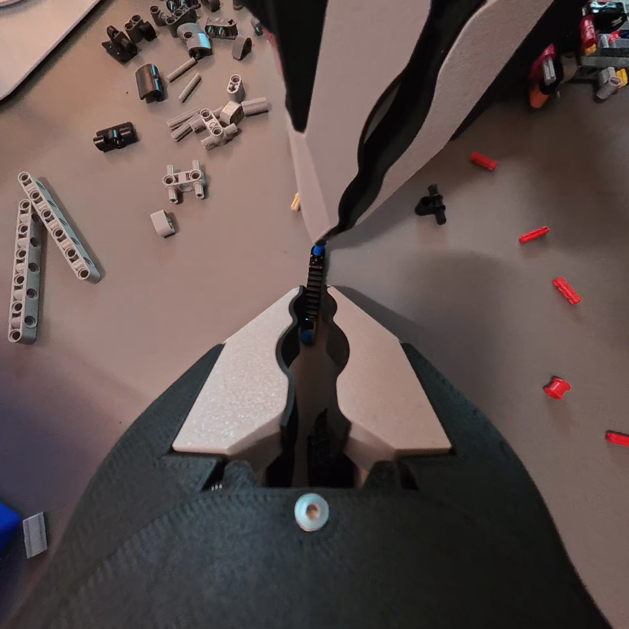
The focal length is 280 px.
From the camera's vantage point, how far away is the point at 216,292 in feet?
0.52

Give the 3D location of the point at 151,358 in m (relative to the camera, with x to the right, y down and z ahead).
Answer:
(-0.088, 0.025, 0.150)

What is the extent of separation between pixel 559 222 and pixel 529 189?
0.083 feet

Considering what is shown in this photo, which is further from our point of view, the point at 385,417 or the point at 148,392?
the point at 148,392

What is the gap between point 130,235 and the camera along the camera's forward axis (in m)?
0.17

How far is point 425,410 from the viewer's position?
7.1cm

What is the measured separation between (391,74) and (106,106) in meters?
0.22

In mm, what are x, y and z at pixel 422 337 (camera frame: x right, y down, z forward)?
(58, 13, 148)

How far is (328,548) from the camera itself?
0.144ft

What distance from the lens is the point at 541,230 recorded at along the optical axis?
0.15 metres

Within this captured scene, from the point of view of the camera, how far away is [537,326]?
146 mm

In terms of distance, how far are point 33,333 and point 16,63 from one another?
202 millimetres

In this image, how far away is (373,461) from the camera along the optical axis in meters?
0.07

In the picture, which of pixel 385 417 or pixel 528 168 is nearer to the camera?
pixel 385 417

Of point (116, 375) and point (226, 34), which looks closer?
point (116, 375)

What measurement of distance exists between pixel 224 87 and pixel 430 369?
225 millimetres

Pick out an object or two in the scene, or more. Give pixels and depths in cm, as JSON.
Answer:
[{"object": "part-built model", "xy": [613, 49], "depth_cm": 17.4}, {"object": "black connector", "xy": [431, 205], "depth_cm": 15.7}]

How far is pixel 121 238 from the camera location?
0.17 metres
